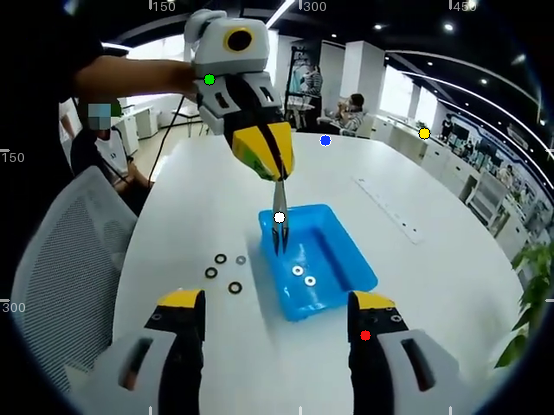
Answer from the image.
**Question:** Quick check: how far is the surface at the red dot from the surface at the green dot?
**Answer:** 247 millimetres

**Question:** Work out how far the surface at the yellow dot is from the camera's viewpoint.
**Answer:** 3176 millimetres

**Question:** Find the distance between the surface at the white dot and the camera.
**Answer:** 164 millimetres

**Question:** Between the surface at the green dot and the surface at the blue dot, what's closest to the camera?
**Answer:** The surface at the green dot

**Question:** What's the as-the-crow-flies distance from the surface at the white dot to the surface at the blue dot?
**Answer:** 759 millimetres

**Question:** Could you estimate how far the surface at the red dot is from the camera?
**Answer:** 83 millimetres

